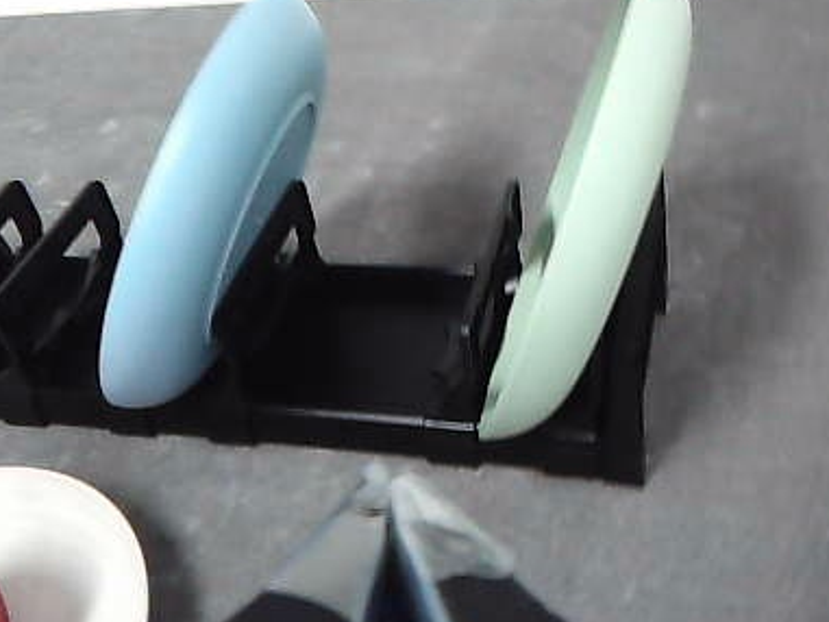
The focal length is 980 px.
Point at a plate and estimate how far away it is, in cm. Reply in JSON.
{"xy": [236, 142], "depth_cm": 35.6}
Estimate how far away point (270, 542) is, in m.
0.421
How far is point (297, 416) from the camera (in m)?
0.447
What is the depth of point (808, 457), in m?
0.397
